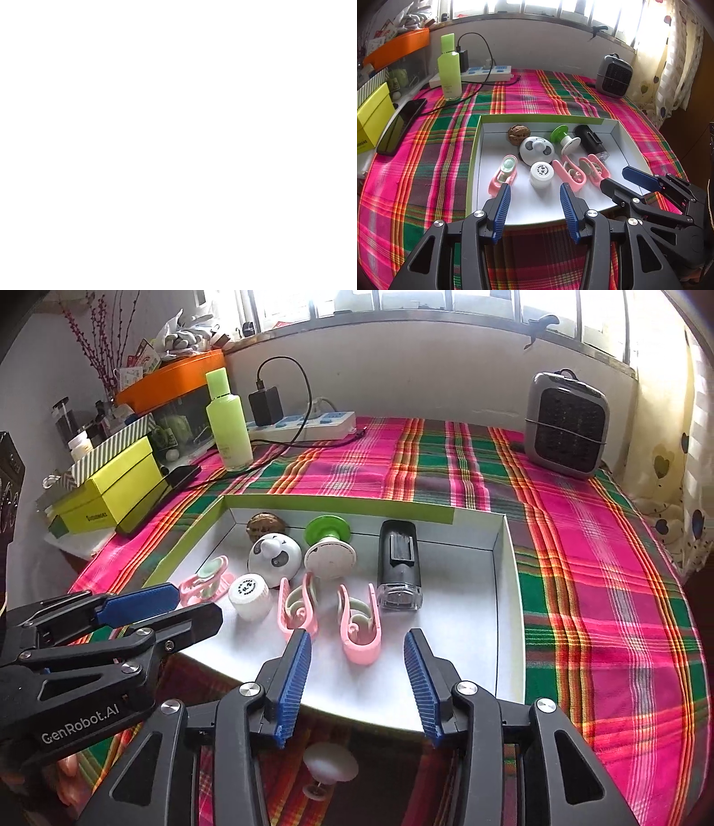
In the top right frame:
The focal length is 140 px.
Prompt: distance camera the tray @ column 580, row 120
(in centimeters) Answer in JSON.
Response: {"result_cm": 21.6}

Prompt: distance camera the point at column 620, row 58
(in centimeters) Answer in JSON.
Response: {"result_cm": 50.0}

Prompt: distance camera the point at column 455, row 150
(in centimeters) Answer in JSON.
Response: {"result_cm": 18.1}

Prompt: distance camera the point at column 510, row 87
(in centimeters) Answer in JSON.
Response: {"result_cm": 31.9}

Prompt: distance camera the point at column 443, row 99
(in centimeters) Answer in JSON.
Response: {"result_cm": 27.0}

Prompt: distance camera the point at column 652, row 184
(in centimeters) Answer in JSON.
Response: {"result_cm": 11.6}

